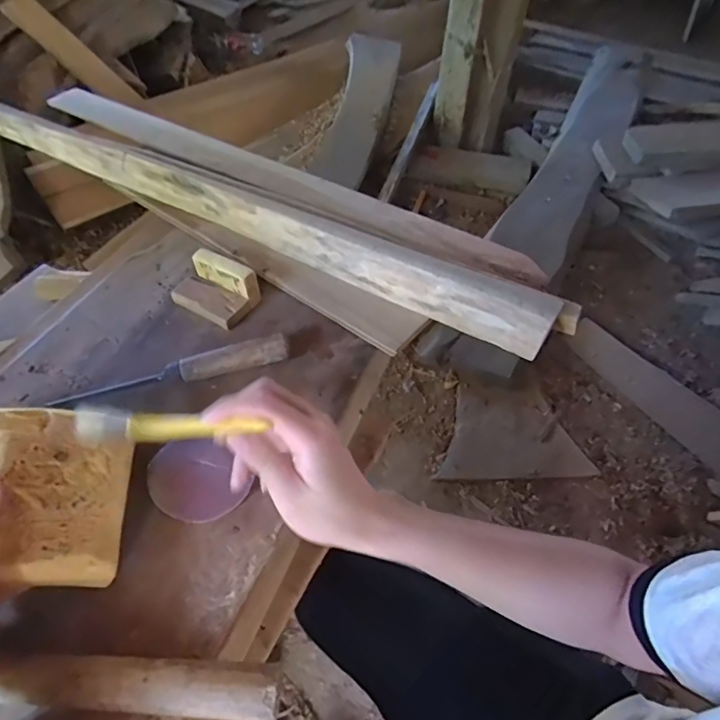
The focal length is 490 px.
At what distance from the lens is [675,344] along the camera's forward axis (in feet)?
4.564

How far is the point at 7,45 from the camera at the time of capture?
71.08 inches

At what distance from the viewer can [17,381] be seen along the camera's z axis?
19.55 inches

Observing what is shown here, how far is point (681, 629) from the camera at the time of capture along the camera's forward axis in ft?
1.074

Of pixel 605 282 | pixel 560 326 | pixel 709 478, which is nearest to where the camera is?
pixel 560 326

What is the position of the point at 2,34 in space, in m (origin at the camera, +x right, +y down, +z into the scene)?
(-1.311, -1.194, 1.795)

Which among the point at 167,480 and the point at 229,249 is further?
the point at 229,249

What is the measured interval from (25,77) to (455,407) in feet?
6.424

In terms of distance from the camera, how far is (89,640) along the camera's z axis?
14.05 inches

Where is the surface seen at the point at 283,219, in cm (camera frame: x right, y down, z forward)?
(-8.9, -16.3, 56.8)

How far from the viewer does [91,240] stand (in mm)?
1812

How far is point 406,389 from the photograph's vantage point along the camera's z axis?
1.377 meters

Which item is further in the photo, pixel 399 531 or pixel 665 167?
pixel 665 167

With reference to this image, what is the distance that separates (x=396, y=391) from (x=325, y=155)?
1057mm

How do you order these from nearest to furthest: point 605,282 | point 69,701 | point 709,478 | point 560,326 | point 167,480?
point 69,701 → point 167,480 → point 560,326 → point 709,478 → point 605,282

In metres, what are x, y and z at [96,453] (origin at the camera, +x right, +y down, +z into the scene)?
(-0.214, 0.076, 0.397)

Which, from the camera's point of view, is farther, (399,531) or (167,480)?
(167,480)

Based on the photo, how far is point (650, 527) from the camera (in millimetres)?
1118

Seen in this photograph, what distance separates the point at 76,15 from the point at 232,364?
241.9 cm

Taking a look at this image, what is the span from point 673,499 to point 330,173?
156.3cm

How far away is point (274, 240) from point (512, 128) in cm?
183.7

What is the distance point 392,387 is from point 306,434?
1.058m

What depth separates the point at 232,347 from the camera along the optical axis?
488 millimetres
